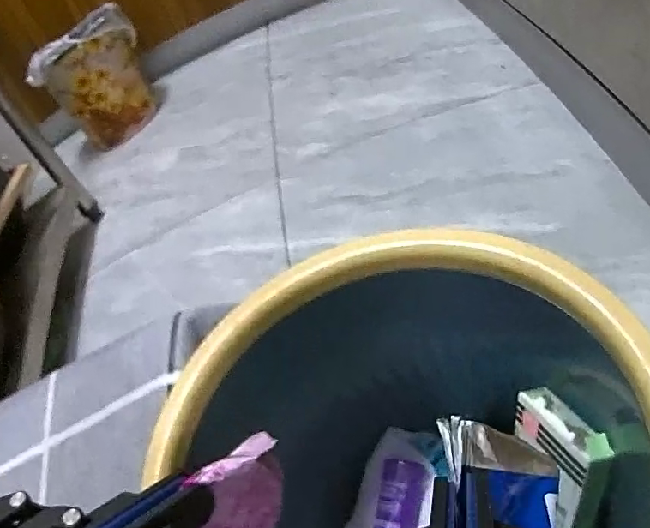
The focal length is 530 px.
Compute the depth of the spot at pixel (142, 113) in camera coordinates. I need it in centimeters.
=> It's roughly 122.9 cm from the lens.
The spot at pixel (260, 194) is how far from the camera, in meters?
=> I'd estimate 0.835 m.
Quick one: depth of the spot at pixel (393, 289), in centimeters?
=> Estimated at 28.8 cm.
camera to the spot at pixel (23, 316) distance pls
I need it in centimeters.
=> Roughly 71.8 cm from the viewpoint.
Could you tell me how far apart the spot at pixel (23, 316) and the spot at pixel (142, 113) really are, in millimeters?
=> Roughly 670 mm.
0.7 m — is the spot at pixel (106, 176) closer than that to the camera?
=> nope
